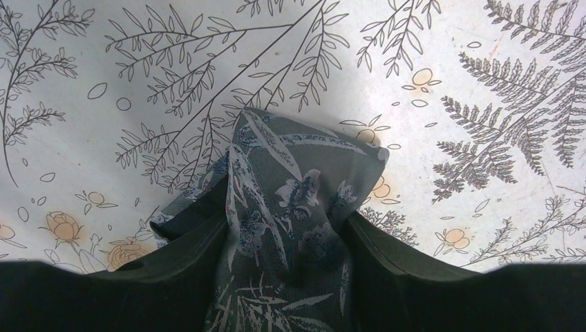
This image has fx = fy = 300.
Query: How far does the camera sit from the floral cloth seen at x=304, y=171?
[A] 26.9 cm
[B] 7.2 cm
[C] 11.1 cm
[D] 17.3 cm
Result: C
Query: What lateral offset do the fingertips have to make up to be aligned with the floral cloth seen at x=304, y=171?
Result: Right: 0.6 cm.
